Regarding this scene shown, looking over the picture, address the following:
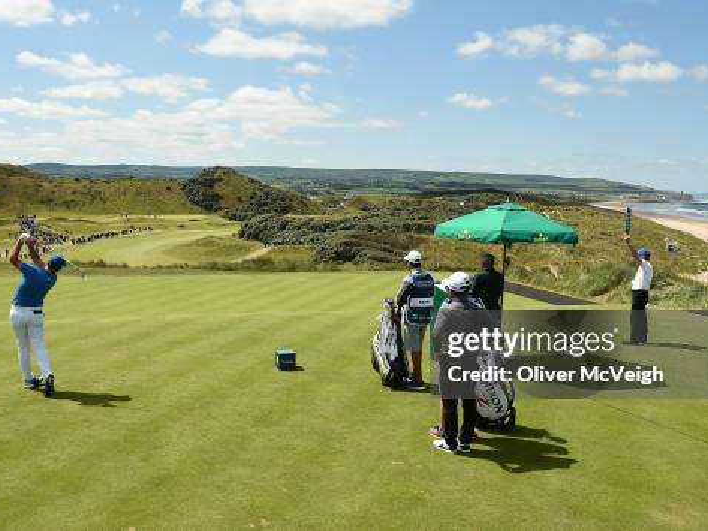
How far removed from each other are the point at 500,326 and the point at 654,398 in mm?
3905

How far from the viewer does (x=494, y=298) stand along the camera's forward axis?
1187 cm

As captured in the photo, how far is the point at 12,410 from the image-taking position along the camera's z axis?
10364 mm

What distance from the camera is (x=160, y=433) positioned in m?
9.66

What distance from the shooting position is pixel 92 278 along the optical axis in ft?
105

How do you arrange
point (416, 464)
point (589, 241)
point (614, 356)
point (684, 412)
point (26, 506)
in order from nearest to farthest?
point (26, 506)
point (416, 464)
point (684, 412)
point (614, 356)
point (589, 241)

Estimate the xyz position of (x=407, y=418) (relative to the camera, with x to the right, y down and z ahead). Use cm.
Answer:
(83, 236, 1064)

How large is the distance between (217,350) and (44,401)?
430 cm

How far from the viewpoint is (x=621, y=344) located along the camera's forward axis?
605 inches

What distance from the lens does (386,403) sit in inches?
447

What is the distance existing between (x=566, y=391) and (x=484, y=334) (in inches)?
122

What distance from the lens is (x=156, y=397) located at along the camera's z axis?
1137cm

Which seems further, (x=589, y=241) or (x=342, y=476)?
(x=589, y=241)

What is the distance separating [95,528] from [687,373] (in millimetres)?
11101

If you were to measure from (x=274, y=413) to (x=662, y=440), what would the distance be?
5655 millimetres

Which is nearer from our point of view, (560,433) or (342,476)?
(342,476)

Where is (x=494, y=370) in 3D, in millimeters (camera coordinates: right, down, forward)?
(1959, 1460, 9613)

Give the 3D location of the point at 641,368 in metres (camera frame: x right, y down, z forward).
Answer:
(5.63, 2.02, 13.56)

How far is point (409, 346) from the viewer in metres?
12.3

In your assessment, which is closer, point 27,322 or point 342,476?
point 342,476

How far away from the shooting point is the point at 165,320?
18.2 metres

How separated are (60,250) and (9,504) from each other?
73.8 metres

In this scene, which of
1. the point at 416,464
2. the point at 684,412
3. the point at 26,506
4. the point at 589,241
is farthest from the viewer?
the point at 589,241
